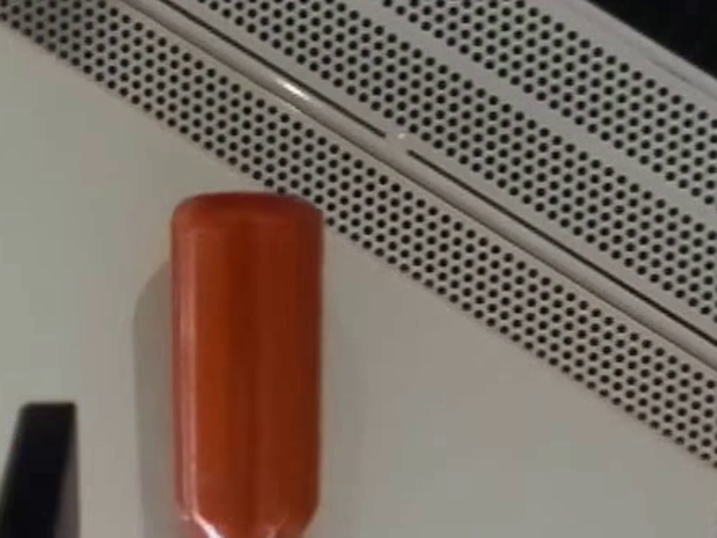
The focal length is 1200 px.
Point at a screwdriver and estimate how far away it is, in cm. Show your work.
Location: (248, 418)
Endpoints: (171, 428), (321, 428)
Apparent size = 321 - 171 = 150 px
Actual size: about 2.9 cm
Depth = focal length * actual size / apparent size = 1200 * 2.9 / 150 = 23.2 cm
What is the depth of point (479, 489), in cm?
24.2
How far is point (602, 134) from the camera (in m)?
0.390
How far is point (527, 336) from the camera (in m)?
0.400
